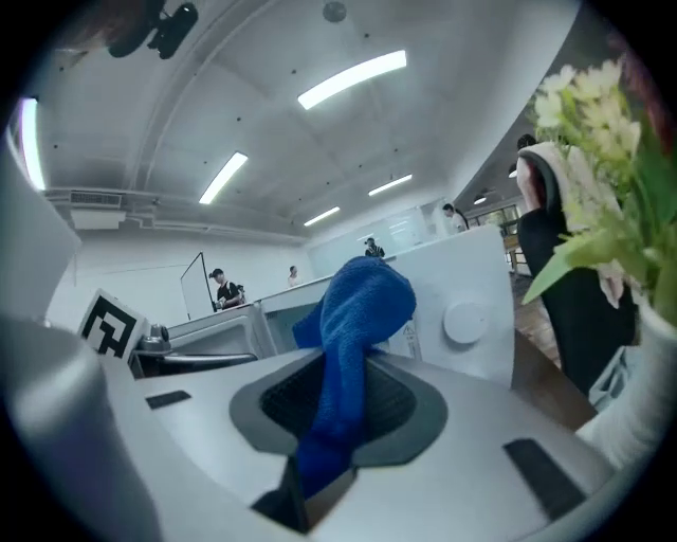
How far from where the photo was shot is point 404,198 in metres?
4.514

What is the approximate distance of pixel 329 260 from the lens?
540.8cm

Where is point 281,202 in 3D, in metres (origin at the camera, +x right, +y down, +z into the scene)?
(-1.820, -2.113, 4.528)

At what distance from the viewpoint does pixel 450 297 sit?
0.126 metres

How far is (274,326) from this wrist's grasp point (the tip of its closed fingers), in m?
0.307

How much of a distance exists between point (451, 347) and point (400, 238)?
4754 millimetres

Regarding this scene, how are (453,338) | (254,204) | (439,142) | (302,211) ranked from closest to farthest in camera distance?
(453,338)
(439,142)
(254,204)
(302,211)

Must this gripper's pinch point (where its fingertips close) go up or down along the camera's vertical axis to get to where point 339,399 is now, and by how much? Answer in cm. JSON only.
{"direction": "down", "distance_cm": 3.4}

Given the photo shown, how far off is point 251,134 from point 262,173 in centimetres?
107.1

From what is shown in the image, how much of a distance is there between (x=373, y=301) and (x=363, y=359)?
3.8 cm

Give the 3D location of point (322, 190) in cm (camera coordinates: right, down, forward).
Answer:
(-57.1, -245.8, 449.7)

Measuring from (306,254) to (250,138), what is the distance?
4.255 meters

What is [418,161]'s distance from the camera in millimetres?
3829

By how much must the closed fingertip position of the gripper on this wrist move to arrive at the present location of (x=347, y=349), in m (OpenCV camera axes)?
(0.011, -0.003, -0.012)

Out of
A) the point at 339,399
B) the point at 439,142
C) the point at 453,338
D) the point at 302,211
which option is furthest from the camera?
the point at 302,211

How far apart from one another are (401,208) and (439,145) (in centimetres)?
206.4

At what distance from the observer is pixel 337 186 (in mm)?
4549

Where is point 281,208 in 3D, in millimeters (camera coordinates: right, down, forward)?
(-1920, -2057, 4809)

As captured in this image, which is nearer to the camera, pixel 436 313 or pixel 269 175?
pixel 436 313

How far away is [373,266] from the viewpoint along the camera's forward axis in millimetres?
114

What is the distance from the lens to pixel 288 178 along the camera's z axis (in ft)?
11.790

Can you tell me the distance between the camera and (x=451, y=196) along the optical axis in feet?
13.171

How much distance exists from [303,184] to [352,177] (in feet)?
4.722

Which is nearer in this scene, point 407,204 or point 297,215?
point 407,204

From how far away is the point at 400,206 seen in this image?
457.1cm

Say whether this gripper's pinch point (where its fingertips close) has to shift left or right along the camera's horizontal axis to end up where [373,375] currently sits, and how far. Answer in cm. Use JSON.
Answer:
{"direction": "right", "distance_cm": 2.6}

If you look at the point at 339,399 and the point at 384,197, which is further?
the point at 384,197
